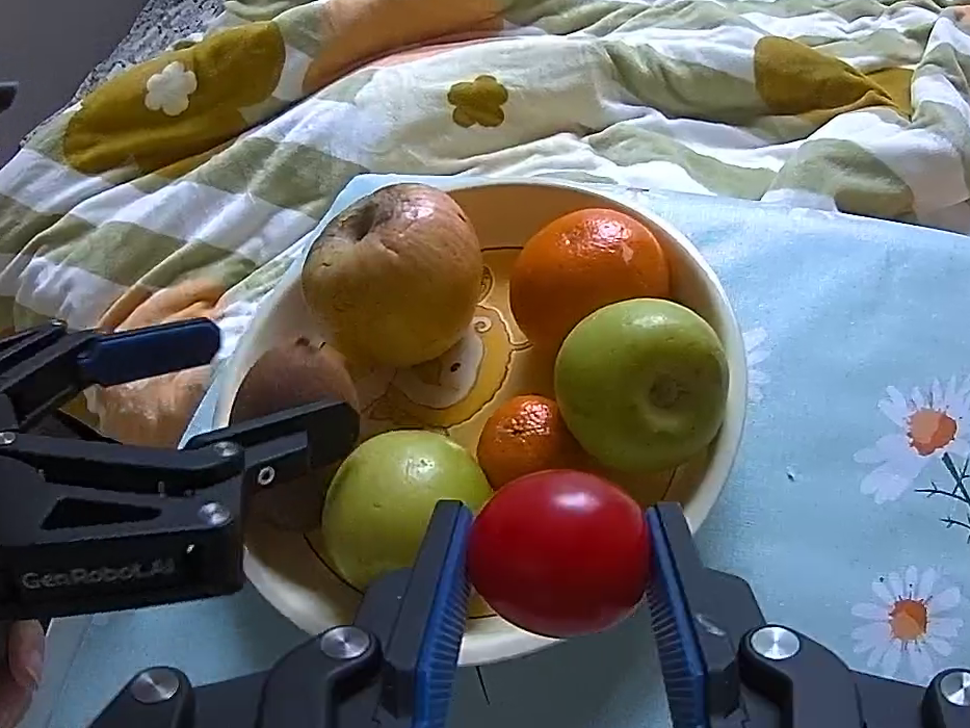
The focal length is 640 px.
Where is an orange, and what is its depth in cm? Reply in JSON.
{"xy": [588, 259], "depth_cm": 21.5}
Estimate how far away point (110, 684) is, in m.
0.20
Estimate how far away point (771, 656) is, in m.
0.07
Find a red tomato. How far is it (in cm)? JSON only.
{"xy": [559, 545], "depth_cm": 10.2}
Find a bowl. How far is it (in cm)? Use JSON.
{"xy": [449, 395], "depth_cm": 24.9}
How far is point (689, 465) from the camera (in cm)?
19.6
